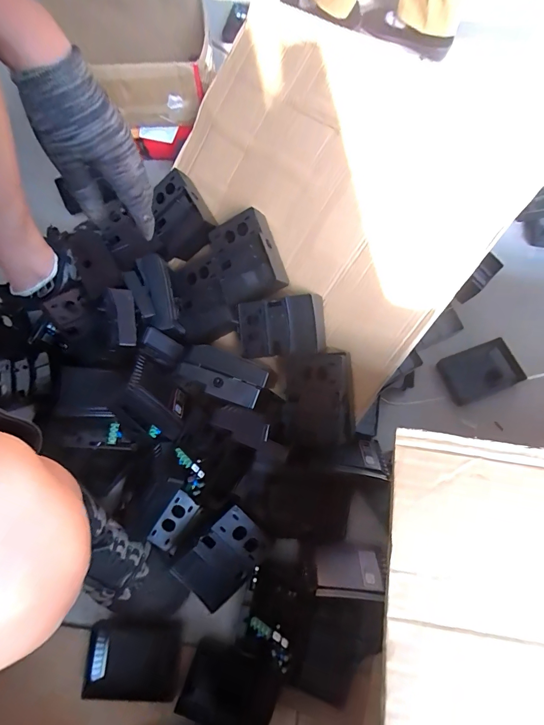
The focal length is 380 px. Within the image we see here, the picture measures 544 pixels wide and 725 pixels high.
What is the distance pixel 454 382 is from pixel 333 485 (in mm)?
278

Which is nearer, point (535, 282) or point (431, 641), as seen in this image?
point (431, 641)

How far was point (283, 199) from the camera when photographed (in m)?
0.599

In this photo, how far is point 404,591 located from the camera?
0.265 metres

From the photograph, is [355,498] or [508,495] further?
[355,498]

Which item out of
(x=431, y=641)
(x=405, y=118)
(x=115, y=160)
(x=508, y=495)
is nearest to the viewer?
(x=431, y=641)

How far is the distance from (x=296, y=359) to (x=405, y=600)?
1.088ft

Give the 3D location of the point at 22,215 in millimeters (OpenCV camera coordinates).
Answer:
(-376, -222, 571)

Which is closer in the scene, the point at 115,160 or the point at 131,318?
the point at 115,160

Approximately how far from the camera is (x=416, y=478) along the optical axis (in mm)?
287

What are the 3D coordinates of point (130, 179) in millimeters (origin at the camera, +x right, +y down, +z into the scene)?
(-139, -180, 372)

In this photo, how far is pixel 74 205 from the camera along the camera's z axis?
0.807m

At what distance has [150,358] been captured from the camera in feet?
1.912

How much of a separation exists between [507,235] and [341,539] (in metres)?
0.654

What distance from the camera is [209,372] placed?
0.545 metres

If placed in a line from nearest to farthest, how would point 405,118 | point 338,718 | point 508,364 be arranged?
point 338,718 < point 508,364 < point 405,118

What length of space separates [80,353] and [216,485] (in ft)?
1.032

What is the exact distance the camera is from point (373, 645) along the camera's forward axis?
0.498 m

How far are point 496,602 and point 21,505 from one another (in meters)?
0.304

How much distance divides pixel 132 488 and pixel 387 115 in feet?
2.855

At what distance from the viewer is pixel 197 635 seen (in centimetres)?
54.9

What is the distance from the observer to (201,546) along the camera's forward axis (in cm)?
51.7

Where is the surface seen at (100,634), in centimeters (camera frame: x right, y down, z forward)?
(-24.7, 39.0, 54.4)
